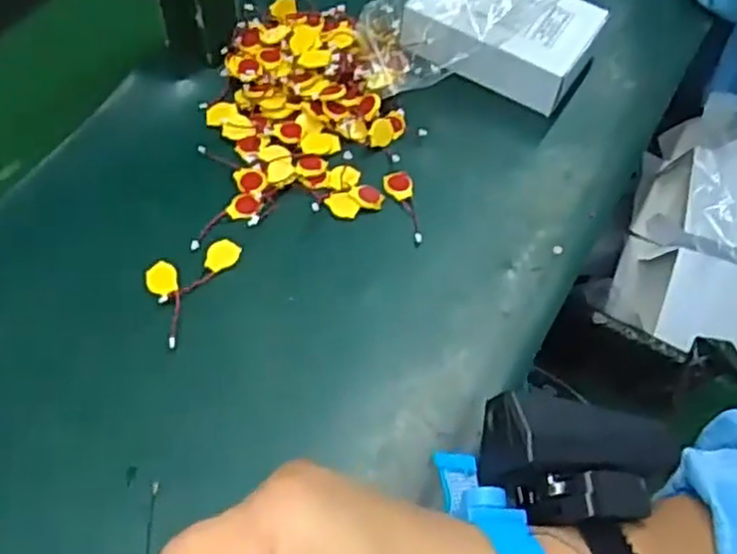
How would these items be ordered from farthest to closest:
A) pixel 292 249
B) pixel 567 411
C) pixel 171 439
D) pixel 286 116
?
pixel 286 116 > pixel 292 249 > pixel 171 439 > pixel 567 411

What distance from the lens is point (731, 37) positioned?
89.0 centimetres

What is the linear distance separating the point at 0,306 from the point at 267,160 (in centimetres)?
19.7

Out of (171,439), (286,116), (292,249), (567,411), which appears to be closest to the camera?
(567,411)

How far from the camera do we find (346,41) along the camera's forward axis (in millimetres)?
575

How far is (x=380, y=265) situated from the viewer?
1.653 feet

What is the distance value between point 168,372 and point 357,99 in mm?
240

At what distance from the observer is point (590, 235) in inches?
20.37

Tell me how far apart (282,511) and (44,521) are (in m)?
0.252

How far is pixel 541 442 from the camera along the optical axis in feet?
0.860

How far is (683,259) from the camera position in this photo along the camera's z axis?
2.231 feet

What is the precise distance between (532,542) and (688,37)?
1.829 ft

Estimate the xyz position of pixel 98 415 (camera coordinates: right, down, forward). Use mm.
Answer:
(-158, 80, 440)

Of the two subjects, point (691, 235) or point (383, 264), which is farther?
point (691, 235)

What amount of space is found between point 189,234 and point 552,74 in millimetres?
288

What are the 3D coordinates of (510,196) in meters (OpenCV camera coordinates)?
(0.102, -0.058, 0.545)

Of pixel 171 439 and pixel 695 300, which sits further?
pixel 695 300

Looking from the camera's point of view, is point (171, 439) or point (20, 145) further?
point (20, 145)

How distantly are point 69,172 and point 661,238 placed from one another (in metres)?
0.513

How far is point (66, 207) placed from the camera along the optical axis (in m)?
0.500

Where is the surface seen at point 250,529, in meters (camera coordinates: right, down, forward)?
(-0.034, 0.074, 0.220)

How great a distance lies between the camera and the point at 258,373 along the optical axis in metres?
0.464

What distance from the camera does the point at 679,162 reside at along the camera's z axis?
0.738m
